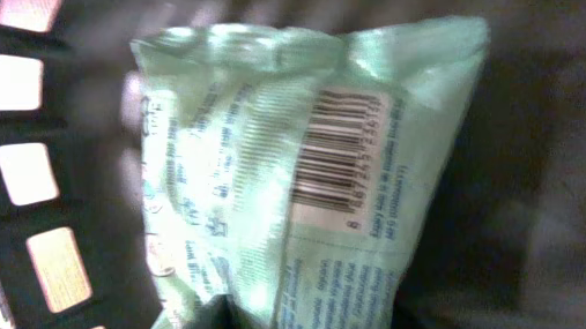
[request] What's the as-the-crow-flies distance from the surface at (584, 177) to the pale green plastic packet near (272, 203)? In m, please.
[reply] 0.065
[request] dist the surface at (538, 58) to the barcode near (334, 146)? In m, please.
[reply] 0.049
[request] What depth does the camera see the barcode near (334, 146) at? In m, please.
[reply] 0.068
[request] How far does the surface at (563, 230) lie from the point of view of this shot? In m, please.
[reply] 0.078
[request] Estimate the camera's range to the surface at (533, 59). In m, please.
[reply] 0.078
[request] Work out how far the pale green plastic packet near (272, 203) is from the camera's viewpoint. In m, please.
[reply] 0.071
